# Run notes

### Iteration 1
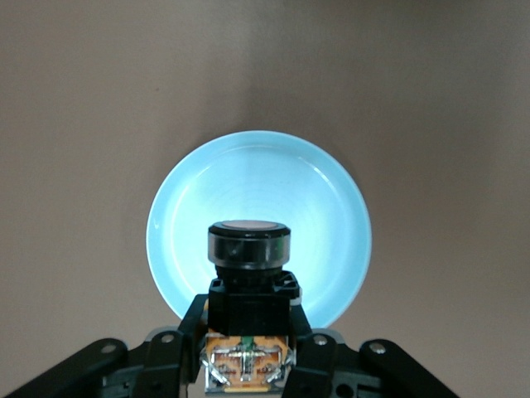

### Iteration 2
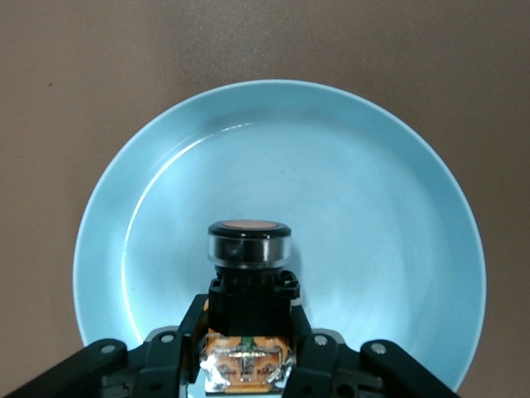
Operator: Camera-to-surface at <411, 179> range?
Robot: about 0.149 meters
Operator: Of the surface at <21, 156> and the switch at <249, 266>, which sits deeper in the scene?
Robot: the surface at <21, 156>
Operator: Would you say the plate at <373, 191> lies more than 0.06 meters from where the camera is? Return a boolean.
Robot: true
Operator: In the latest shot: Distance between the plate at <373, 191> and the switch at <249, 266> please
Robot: about 0.073 meters
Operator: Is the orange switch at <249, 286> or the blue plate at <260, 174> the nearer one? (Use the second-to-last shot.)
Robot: the orange switch
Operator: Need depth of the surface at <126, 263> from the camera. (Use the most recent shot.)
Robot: about 0.161 meters
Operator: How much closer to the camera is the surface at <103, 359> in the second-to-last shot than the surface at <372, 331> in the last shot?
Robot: 0.056 meters
